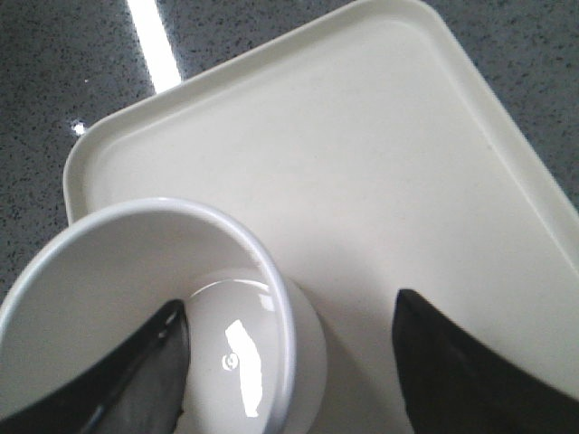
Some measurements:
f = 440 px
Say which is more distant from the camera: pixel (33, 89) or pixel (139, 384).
Probably pixel (33, 89).

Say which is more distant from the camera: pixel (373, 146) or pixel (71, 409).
Probably pixel (373, 146).

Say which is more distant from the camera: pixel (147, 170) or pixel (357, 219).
Probably pixel (147, 170).

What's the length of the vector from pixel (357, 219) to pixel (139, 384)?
Straight line: 153 millimetres.

